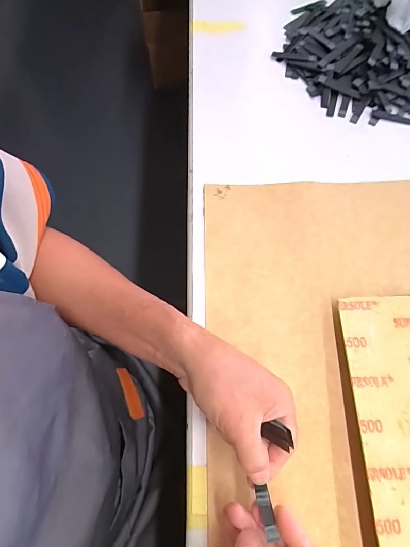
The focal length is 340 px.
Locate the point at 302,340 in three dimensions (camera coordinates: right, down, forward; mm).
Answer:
(96, 67, 329)

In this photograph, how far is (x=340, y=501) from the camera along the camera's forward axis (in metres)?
0.28

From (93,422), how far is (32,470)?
7.8cm

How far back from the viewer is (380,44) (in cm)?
43.5

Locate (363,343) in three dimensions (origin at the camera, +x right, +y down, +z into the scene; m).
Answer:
(0.148, 0.067, 0.311)

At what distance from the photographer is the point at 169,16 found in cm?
109.0

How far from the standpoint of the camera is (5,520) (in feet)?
0.62

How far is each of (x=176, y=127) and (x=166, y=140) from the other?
0.11 meters

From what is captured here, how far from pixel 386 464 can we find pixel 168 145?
192.2 cm

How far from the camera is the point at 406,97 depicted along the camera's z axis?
426 millimetres

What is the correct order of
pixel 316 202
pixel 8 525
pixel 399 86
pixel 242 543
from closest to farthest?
pixel 8 525
pixel 242 543
pixel 316 202
pixel 399 86

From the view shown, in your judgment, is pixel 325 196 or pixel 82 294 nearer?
pixel 82 294

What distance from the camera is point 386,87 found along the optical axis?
43.0cm

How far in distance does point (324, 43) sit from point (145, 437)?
1.826 ft

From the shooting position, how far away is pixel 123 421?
15.67 inches

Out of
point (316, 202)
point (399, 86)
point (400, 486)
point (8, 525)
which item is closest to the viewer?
point (8, 525)

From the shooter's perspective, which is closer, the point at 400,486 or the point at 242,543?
the point at 242,543

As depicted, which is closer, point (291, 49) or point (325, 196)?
point (325, 196)

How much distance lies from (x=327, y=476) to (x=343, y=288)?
175mm

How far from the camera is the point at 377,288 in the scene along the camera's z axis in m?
0.34

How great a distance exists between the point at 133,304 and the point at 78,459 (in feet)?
0.43

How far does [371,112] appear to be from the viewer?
43.0 centimetres

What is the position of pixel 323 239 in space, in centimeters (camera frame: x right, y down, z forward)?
(12.9, -3.5, 36.9)
